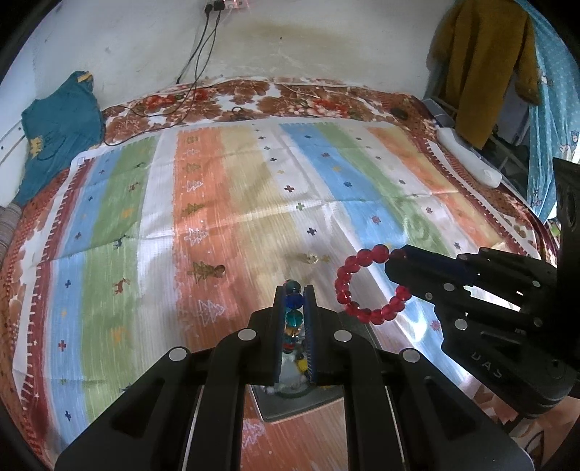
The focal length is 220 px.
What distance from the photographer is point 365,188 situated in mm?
489

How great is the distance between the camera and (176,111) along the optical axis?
0.622 m

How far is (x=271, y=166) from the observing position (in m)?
0.485

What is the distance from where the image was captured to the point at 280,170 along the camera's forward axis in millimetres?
479

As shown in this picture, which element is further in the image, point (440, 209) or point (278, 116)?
point (278, 116)

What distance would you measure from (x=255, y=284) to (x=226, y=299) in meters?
0.046

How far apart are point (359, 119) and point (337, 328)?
35.88 inches

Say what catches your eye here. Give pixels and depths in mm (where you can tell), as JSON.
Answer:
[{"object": "red bead bracelet", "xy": [366, 286]}, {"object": "striped cloth", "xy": [254, 203], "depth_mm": 405}, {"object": "small pale trinket", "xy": [311, 257], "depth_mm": 349}]

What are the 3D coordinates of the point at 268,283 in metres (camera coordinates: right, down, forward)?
(-0.037, 0.064, 0.314)

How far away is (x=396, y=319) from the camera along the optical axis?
0.935 ft

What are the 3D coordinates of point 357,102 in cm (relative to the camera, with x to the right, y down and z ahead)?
(28.3, -60.6, 83.0)

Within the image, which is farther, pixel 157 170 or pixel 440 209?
pixel 440 209

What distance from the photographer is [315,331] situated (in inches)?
3.23

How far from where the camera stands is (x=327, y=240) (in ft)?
1.230

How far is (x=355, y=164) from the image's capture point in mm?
555

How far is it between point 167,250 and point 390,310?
1.064ft

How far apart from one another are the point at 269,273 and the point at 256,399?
17.9 cm

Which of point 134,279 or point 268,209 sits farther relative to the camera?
point 268,209
